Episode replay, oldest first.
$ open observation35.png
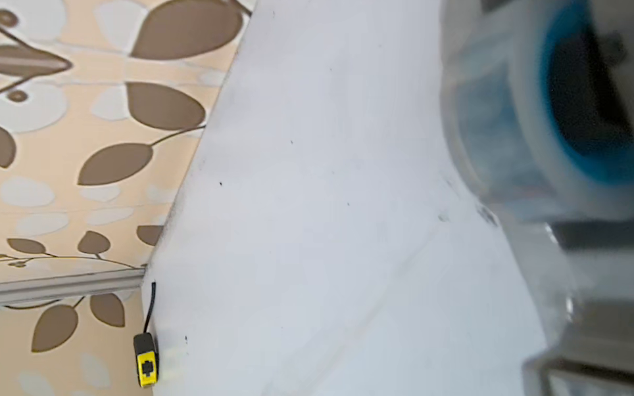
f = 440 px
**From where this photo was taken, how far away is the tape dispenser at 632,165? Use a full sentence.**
The camera is separated from the tape dispenser at 632,165 by 95 mm.

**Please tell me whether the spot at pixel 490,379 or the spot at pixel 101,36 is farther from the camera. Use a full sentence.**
Of the spot at pixel 490,379 and the spot at pixel 101,36, the one farther from the camera is the spot at pixel 101,36.

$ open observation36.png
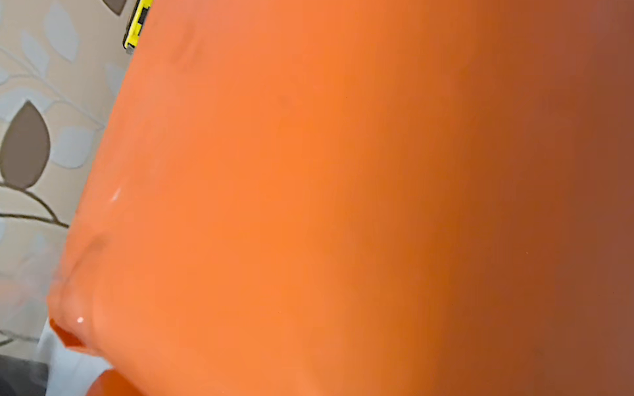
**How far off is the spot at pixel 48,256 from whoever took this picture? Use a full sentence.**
In this image, the depth of the spot at pixel 48,256 is roughly 546 mm.

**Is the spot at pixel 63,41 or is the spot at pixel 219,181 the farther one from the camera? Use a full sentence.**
Of the spot at pixel 63,41 and the spot at pixel 219,181, the one sitting further away is the spot at pixel 63,41.

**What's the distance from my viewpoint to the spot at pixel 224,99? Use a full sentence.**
The range from the camera to the spot at pixel 224,99 is 71 mm.

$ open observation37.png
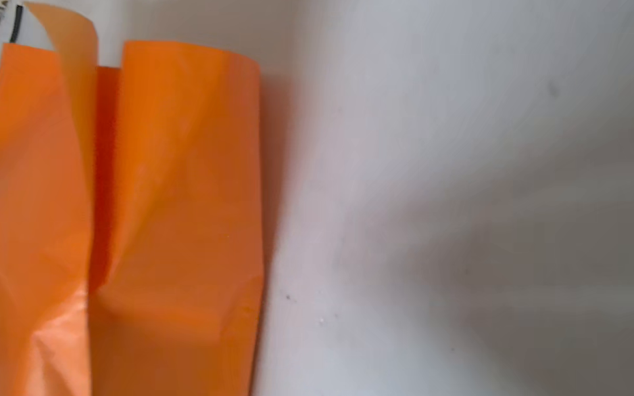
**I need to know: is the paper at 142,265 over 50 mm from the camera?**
yes

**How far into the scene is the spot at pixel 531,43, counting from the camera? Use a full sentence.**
From where the picture was taken, the spot at pixel 531,43 is about 105 mm away.

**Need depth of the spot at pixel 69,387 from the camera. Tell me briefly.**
The depth of the spot at pixel 69,387 is 117 mm.

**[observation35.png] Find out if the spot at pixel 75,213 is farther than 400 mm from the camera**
yes

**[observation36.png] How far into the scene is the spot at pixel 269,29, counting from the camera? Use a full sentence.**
The image puts the spot at pixel 269,29 at a depth of 68 mm.

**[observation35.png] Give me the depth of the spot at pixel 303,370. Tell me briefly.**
The depth of the spot at pixel 303,370 is 293 mm.

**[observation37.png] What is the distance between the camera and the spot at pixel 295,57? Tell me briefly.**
The depth of the spot at pixel 295,57 is 152 mm.

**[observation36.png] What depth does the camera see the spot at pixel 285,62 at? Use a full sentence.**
The z-distance from the camera to the spot at pixel 285,62 is 62 mm.

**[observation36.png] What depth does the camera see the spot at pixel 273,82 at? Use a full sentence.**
The range from the camera to the spot at pixel 273,82 is 63 mm.

